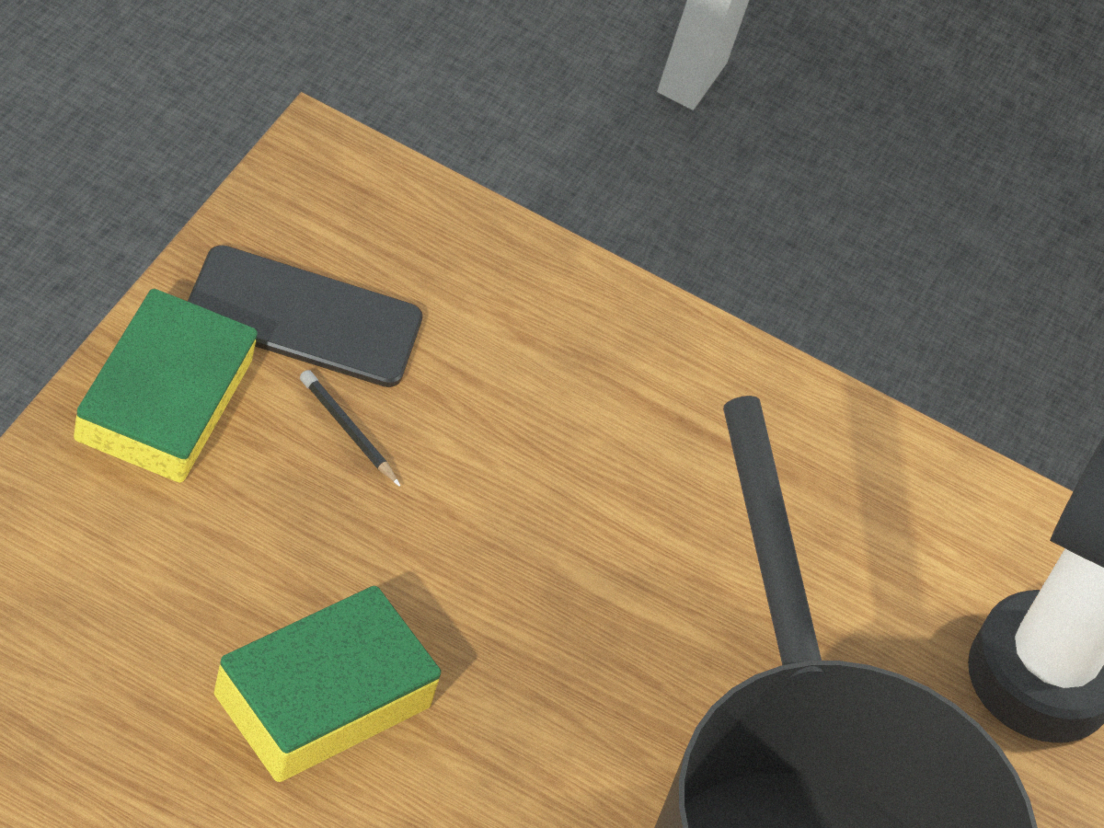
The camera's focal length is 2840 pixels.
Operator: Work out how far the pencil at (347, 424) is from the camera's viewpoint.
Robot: Roughly 1.75 m
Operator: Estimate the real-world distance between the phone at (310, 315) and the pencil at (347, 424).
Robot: Roughly 0.09 m
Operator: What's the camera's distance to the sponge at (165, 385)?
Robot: Roughly 1.71 m
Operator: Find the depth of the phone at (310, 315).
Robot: Roughly 1.80 m
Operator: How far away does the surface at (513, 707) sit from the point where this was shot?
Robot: Roughly 1.65 m
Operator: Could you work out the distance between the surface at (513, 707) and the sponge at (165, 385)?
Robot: Roughly 0.29 m
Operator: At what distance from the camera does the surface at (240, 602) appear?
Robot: Roughly 1.66 m
